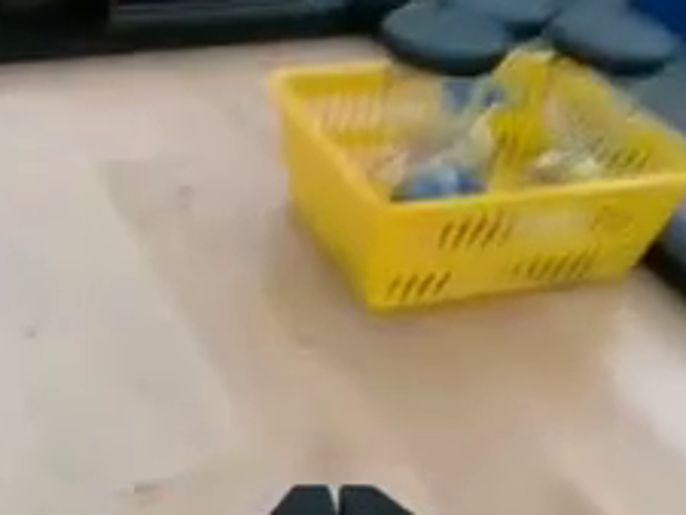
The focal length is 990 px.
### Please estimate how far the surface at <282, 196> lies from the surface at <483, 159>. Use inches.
4

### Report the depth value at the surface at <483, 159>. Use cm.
43

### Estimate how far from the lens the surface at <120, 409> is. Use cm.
33

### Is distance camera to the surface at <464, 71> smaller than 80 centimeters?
Yep.

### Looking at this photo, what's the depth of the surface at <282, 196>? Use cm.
46

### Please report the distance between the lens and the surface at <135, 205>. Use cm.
43

